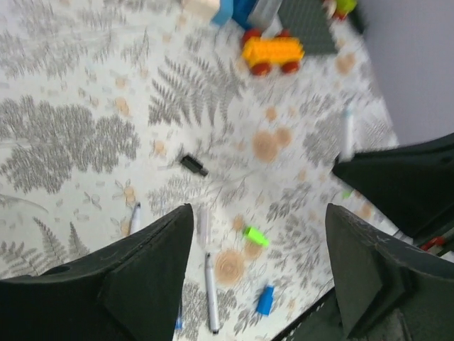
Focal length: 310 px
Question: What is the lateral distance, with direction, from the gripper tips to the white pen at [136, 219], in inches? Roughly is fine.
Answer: left by 5 inches

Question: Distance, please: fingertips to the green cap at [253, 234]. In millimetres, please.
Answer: 242 millimetres

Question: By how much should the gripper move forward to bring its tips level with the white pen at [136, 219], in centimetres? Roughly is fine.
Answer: 8 centimetres

